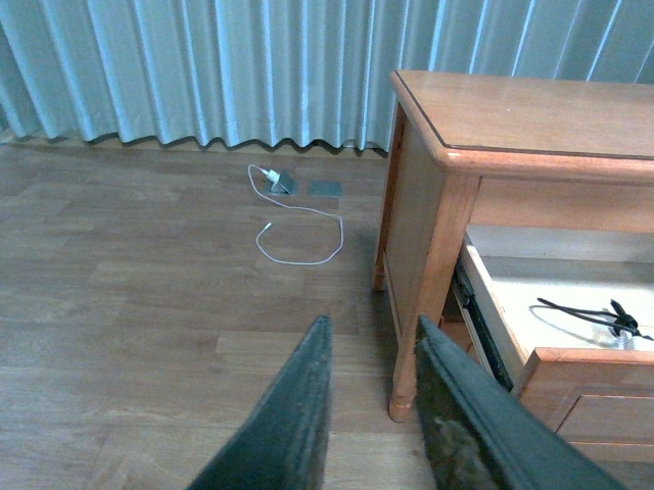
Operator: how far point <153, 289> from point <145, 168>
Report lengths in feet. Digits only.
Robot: 2.5
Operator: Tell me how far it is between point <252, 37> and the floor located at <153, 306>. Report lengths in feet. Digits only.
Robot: 3.6
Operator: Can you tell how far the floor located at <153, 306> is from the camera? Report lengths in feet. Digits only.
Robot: 3.1
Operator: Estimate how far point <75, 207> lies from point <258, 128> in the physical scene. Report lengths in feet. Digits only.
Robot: 2.5
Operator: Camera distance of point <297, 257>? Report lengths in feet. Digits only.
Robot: 3.7
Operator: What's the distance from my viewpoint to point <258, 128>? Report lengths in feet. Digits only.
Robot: 5.6
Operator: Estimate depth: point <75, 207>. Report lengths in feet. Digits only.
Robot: 4.2
